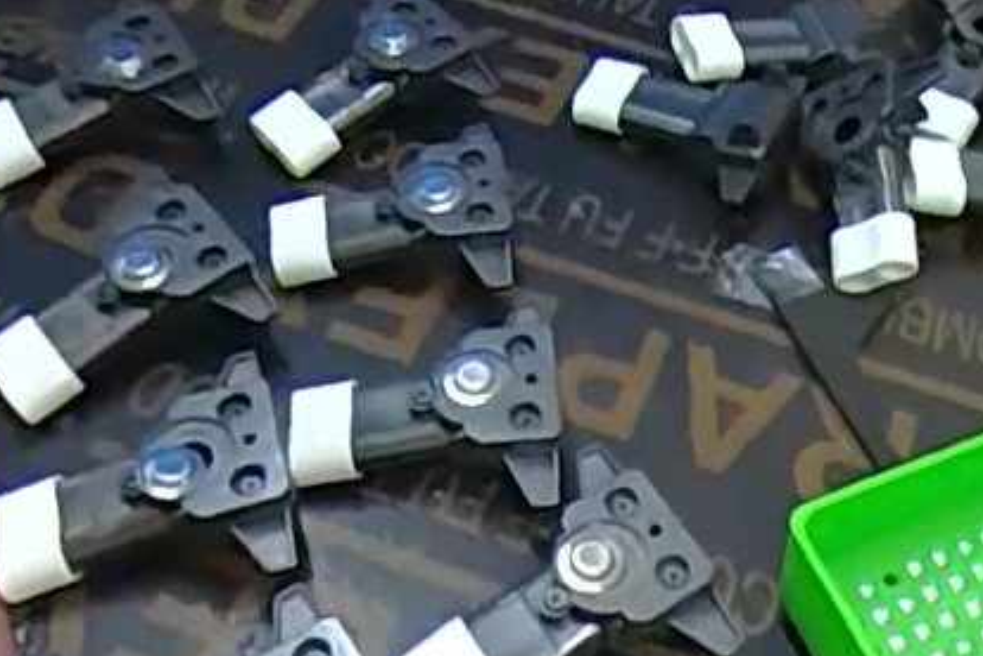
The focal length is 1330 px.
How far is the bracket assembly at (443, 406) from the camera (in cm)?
32.6
